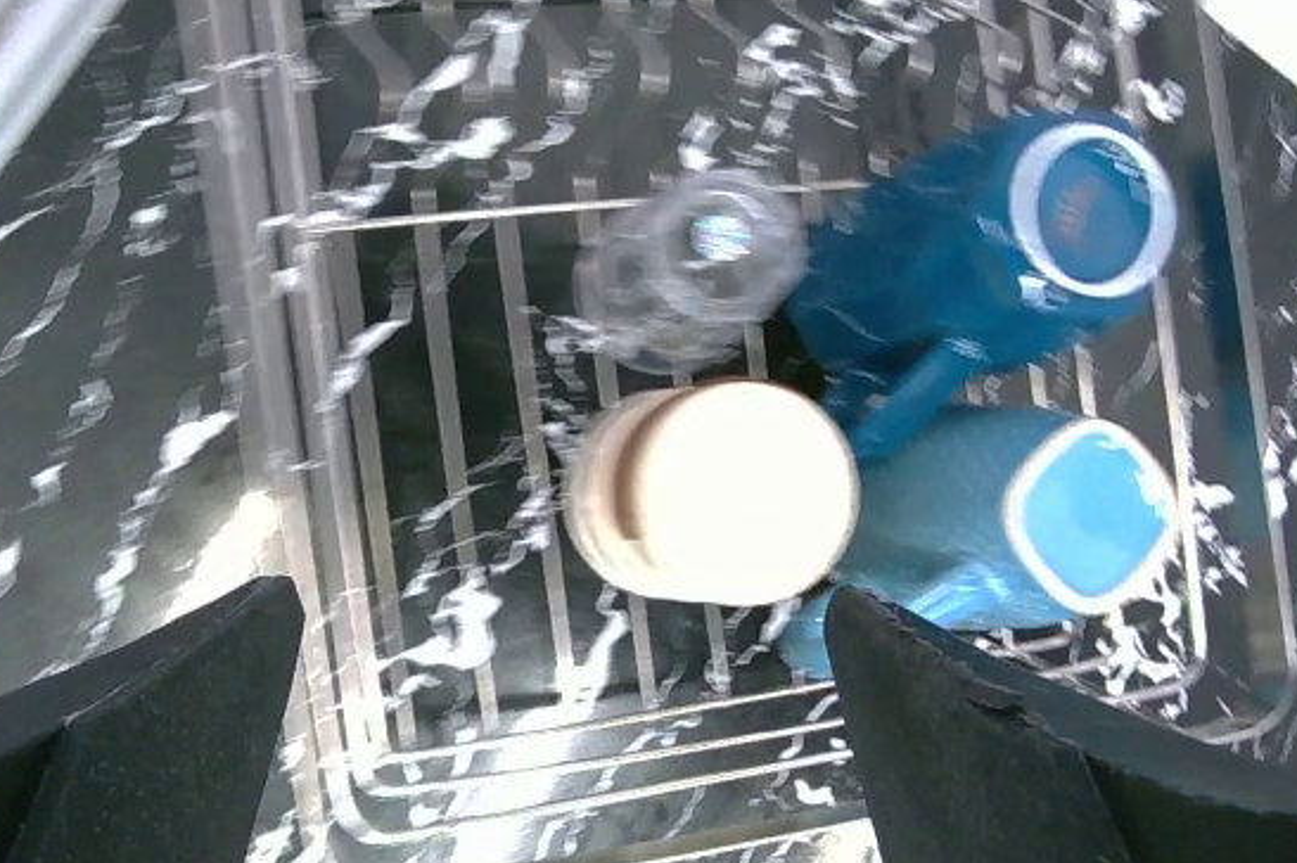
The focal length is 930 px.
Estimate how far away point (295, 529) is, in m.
0.35
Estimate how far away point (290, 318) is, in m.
0.35
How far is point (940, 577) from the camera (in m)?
0.28
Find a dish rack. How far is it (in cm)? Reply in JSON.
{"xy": [437, 100], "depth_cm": 36.5}
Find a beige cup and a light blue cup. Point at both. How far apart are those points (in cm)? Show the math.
Beige cup: at (717, 491), depth ≈ 26.3 cm
Light blue cup: at (1011, 515), depth ≈ 25.6 cm
Gap in the image plane ≈ 8.1 cm
Depth gap = 26.3 - 25.6 = 0.7 cm
Total distance = sqrt(gap in the image plane^2 + depth gap^2) = sqrt(8.1^2 + 0.7^2) = 8.1 cm
